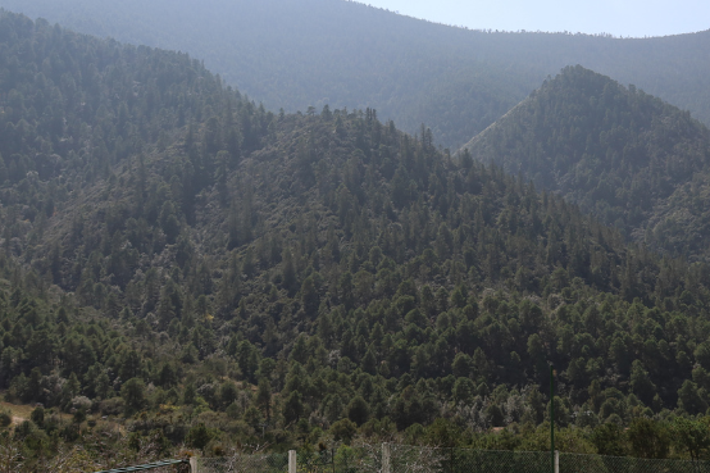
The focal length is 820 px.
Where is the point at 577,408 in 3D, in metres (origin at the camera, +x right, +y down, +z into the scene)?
(20.81, 15.96, 76.17)

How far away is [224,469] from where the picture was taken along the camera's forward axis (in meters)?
24.1

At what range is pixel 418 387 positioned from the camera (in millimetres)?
78247

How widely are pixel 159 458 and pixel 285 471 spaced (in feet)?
61.8

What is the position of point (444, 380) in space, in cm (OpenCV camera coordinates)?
(895, 1374, 8106)

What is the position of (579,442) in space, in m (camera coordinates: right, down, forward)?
(12.03, 10.93, 43.64)

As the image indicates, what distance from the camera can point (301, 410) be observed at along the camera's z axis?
7376 centimetres

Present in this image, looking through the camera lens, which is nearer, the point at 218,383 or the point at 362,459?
the point at 362,459

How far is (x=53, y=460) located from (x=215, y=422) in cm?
3668

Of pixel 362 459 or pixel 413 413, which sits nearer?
pixel 362 459

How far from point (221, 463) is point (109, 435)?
118 ft

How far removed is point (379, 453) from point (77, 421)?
4463cm

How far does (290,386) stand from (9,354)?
24.0m

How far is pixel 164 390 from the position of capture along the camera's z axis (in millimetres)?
77905

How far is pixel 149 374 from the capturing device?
267ft

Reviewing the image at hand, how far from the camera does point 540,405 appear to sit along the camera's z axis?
7420 cm

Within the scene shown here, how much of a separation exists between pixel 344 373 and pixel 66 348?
81.9 ft

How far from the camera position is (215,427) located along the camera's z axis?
66.5m

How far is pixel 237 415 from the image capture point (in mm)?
73847

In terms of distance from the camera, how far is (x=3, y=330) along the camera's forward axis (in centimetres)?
8329
